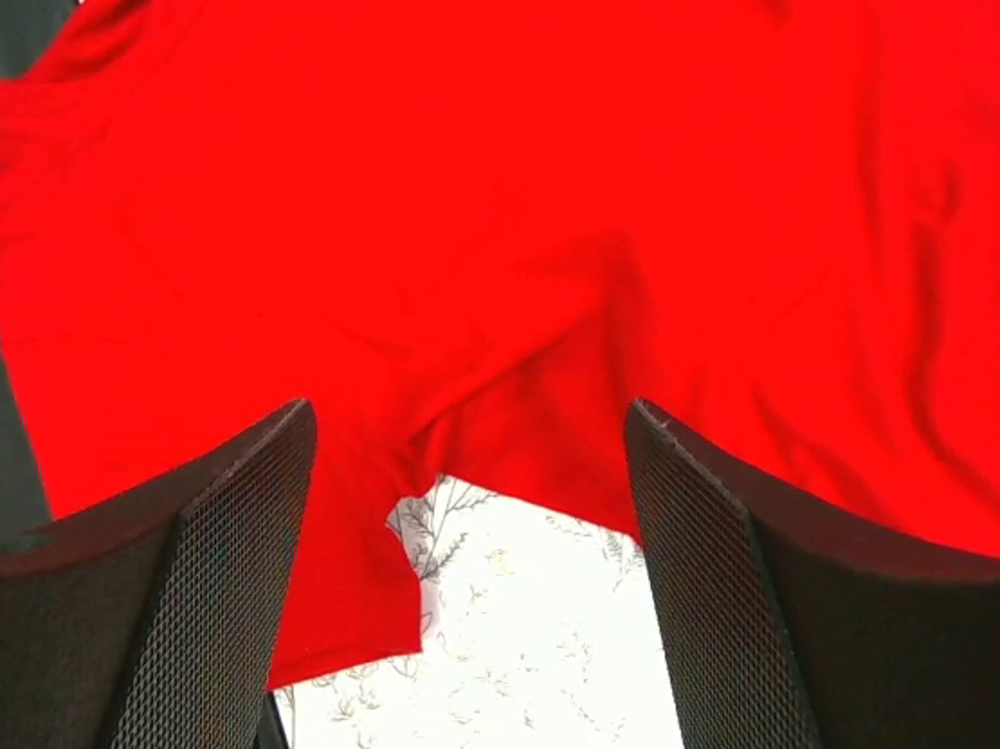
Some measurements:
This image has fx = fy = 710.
Query: How far to go forward till I'm level with the red cloth at (476, 168), in cm? Number only.
Result: 14.1
Query: Does the hand's line of travel pass the red cloth at (476, 168) at a distance of 3.4 centimeters or less? (Y/N)
Result: N
